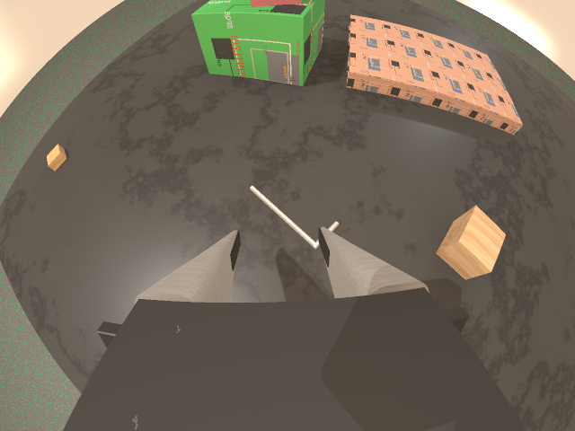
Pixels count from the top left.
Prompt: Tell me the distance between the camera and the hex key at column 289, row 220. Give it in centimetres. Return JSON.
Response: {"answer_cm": 19}

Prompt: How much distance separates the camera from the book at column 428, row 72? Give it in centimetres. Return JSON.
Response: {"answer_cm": 23}

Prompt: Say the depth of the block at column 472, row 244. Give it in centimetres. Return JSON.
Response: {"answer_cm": 15}

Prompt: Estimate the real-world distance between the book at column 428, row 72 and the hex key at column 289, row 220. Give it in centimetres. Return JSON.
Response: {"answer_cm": 24}

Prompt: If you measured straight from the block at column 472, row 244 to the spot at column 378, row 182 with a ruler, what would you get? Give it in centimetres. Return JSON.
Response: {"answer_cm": 9}

